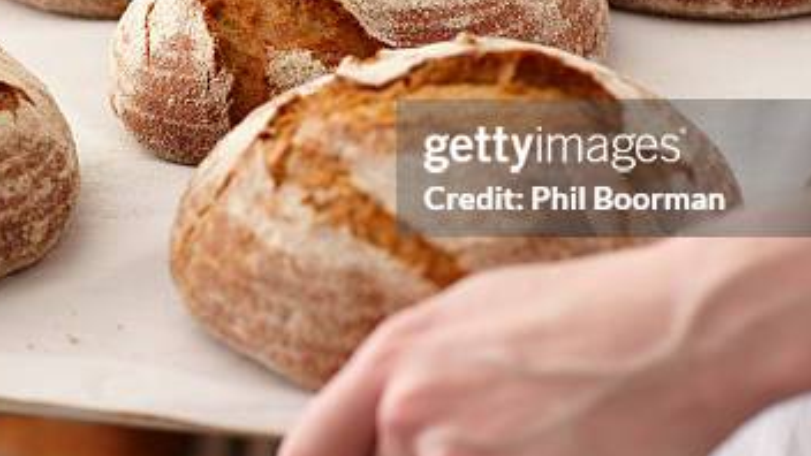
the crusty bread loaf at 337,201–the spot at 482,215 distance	0.2 ft
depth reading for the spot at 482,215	4.0 ft
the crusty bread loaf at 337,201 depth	4.1 ft
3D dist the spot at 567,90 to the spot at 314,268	0.4 ft
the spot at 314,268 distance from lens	4.0 ft
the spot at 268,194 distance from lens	4.1 ft
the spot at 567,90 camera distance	4.2 ft
